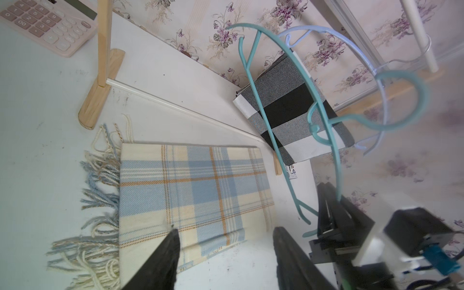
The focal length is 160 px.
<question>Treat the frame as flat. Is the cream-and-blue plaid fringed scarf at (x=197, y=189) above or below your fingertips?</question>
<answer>In the frame, the cream-and-blue plaid fringed scarf at (x=197, y=189) is above the fingertips.</answer>
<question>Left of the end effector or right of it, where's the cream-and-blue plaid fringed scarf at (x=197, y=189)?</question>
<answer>I'd say left.</answer>
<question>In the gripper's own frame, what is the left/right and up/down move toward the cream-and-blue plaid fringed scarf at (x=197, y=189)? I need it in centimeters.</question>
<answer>Shift 7.9 centimeters left and 19.2 centimeters down.</answer>
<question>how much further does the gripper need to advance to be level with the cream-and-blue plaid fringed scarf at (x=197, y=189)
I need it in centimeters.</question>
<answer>It's 25.0 centimeters.</answer>
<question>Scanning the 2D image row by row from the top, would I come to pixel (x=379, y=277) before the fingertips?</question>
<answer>No.</answer>
